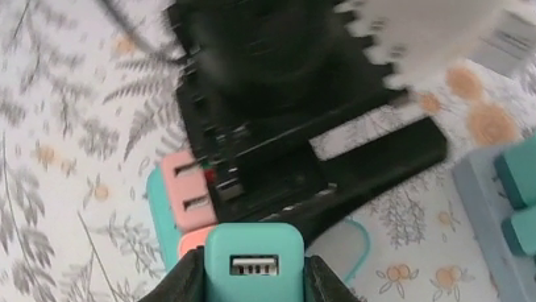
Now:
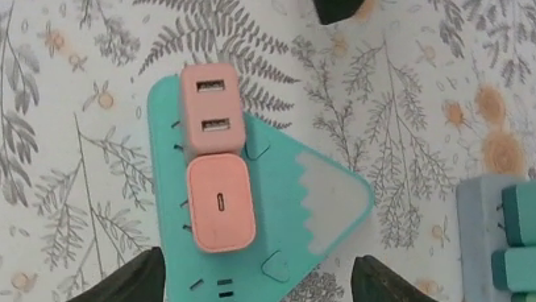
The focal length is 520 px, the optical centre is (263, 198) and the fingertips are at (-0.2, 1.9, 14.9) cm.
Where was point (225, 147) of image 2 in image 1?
[206, 222]
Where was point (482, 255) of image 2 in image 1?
[493, 227]
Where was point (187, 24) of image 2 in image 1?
[155, 104]
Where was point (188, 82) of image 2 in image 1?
[167, 169]
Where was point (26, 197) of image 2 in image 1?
[54, 296]
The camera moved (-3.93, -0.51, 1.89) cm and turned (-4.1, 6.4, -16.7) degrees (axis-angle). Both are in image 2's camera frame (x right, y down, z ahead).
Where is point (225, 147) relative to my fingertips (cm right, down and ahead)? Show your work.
Same point in image 1: (206, 222)
Lens distortion: small
With the camera's turn undone = (206, 222) rotated by (4.1, -6.4, 16.7) degrees = (148, 159)
Parallax in x = 148 − 225 = -77 px
Pixels from centre = 148 − 263 = -115 px
Depth = (focal length × move right − pixels from centre × move ahead) / parallax = (520 × (-3.93) − (-115) × 1.89) / (-77) = (-2043.6 − (-217.35)) / (-77) = -1826.25 / (-77) = 23.7 cm
Right of the camera = (x − centre x) × depth / focal length = (225 − 263) × 23.7 / 520 = -1.7 cm
Down from the camera = (y − centre y) × depth / focal length = (147 − 198) × 23.7 / 520 = -2.3 cm
From the fingertips = (right, down, depth) − fingertips = (-1.7, -2.3, 23.7) − (-0.2, 1.9, 14.9) = (-1.5, -4.2, 8.8) cm
Would the fingertips close on that exact spot? no
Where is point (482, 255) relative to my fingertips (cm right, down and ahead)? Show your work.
Same point in image 1: (493, 227)
Lens distortion: small
With the camera's turn undone = (493, 227) rotated by (4.1, -6.4, 16.7) degrees = (415, 244)
Parallax in x = 415 − 482 = -67 px
Pixels from centre = 415 − 263 = 152 px
Depth = (focal length × move right − pixels from centre × move ahead) / parallax = (520 × (-3.93) − 152 × 1.89) / (-67) = (-2043.6 − 287.28) / (-67) = -2330.88 / (-67) = 34.8 cm
Right of the camera = (x − centre x) × depth / focal length = (482 − 263) × 34.8 / 520 = 14.7 cm
Down from the camera = (y − centre y) × depth / focal length = (255 − 198) × 34.8 / 520 = 3.8 cm
From the fingertips = (right, down, depth) − fingertips = (14.7, 3.8, 34.8) − (-0.2, 1.9, 14.9) = (14.9, 1.9, 19.9) cm
Would the fingertips close on that exact spot? no
